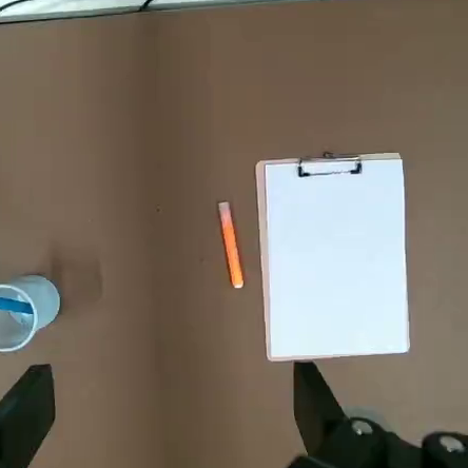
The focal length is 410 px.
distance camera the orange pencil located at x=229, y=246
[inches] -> Around 24.6in
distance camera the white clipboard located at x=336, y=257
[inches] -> Around 24.7in
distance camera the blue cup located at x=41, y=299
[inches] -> Around 22.3in
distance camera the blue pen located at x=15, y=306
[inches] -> Around 21.8in
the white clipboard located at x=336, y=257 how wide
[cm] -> Around 22.5cm
